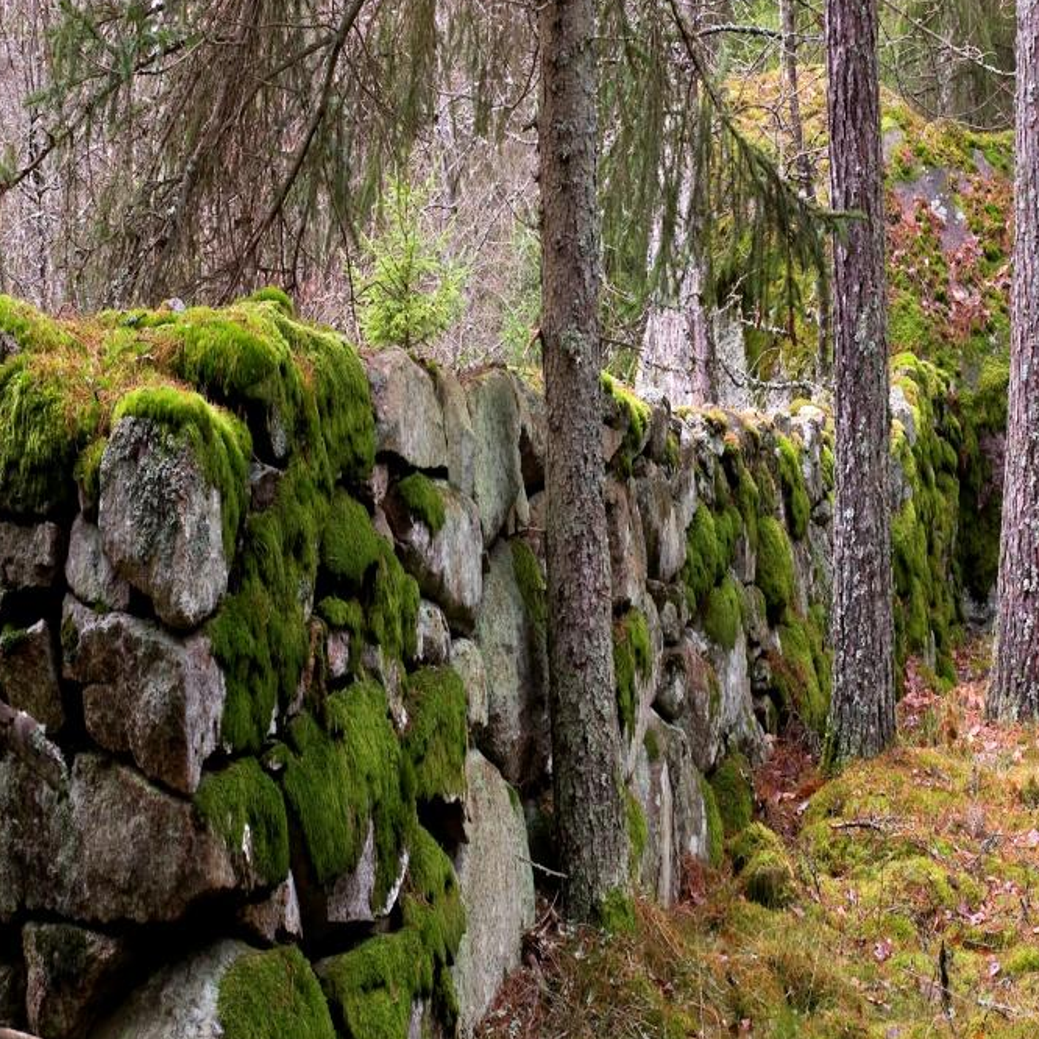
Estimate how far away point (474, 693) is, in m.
4.980
